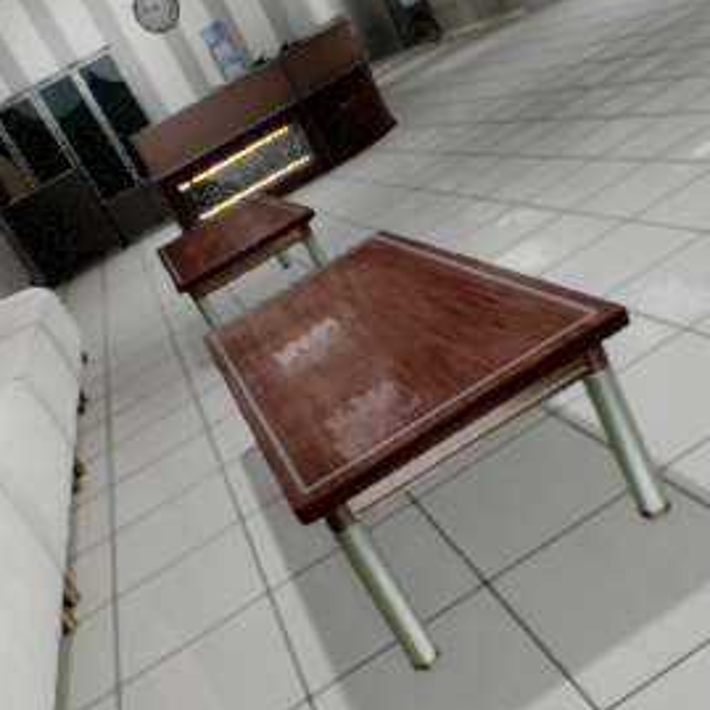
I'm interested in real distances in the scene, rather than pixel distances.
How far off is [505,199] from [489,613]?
127 inches

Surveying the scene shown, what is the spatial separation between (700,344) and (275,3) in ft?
32.5

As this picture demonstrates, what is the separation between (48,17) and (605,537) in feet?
34.5

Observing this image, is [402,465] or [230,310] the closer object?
[402,465]

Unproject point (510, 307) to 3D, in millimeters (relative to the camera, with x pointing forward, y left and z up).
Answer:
(2024, -368, 113)

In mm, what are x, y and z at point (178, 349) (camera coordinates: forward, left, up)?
(5296, 1123, 33)

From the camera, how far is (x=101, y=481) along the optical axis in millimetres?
3896

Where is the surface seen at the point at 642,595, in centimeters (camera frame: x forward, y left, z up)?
(180, -60, -51)

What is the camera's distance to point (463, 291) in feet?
7.42

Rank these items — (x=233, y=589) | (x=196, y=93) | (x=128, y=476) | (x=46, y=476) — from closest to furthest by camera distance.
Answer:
(x=233, y=589) → (x=46, y=476) → (x=128, y=476) → (x=196, y=93)

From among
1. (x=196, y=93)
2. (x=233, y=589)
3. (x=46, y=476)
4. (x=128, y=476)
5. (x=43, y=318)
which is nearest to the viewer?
(x=233, y=589)

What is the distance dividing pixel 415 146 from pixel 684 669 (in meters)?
6.36

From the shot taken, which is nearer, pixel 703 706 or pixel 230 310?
pixel 703 706

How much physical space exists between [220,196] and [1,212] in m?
3.70

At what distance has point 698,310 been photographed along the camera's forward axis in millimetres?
2715

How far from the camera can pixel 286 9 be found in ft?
36.4

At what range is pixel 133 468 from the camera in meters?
3.85

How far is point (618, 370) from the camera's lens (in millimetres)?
2618

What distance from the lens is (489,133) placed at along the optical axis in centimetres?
649

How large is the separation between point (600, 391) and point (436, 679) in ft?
2.37

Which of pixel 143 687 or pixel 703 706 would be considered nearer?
pixel 703 706

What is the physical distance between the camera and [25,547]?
8.41 ft

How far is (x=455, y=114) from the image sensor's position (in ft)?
25.9
